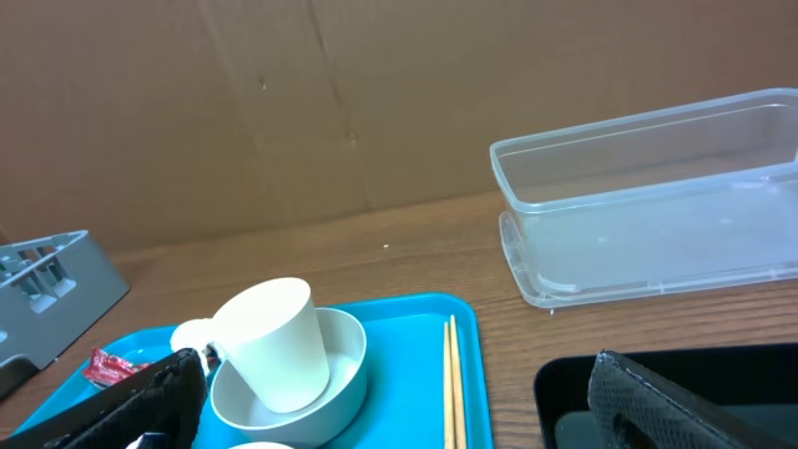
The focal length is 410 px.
> To tow the round white cup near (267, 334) closer to the centre of the photo, which side of it should the rope be tied to, right or left?
right
> Which way should the gripper drift, left or right, to steer clear of the round white cup?
right
